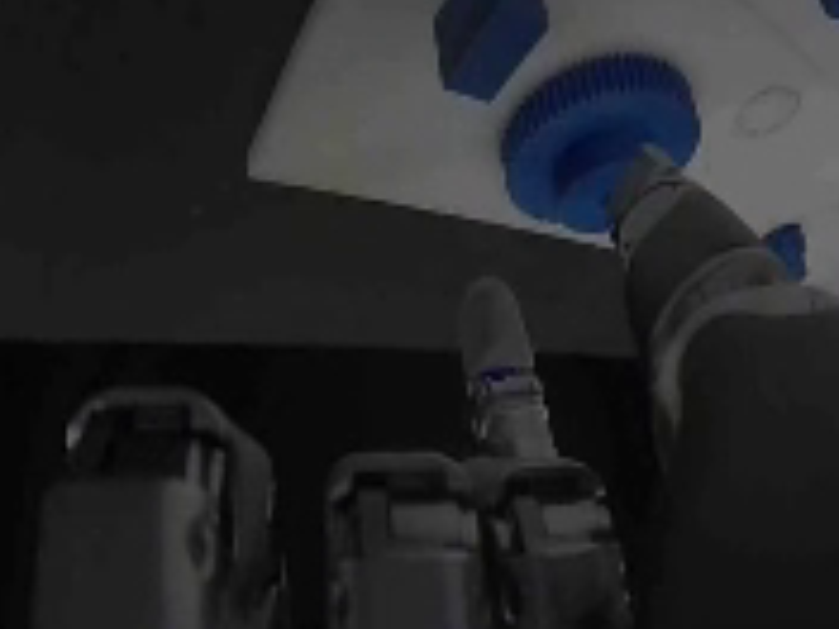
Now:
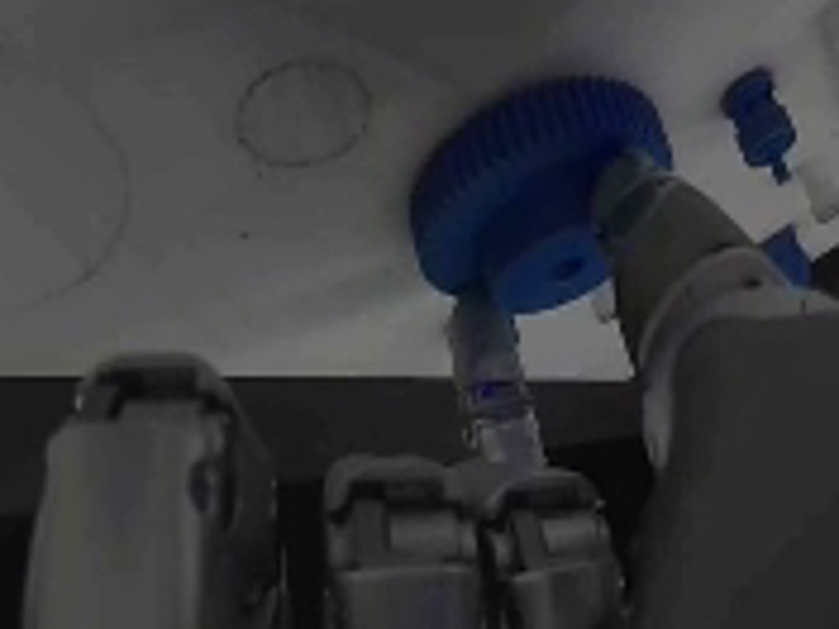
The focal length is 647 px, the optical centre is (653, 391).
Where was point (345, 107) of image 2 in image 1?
[784, 104]
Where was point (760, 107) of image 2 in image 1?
out of view
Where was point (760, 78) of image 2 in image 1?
out of view
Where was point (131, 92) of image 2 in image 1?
[708, 85]
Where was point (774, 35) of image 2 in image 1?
out of view
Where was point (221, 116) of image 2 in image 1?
[734, 102]
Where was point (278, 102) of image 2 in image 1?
[760, 98]
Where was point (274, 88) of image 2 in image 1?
[762, 92]
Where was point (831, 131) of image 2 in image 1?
out of view
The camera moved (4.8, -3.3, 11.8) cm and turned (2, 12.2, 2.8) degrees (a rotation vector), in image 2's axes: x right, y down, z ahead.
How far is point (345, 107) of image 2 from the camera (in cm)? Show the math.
In image 1: (784, 104)
Lens distortion: too large to triangulate
Estimated depth ≈ 9.9 cm
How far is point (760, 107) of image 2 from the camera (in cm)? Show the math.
In image 1: out of view, so can't triangulate
Estimated depth ≈ 14.5 cm
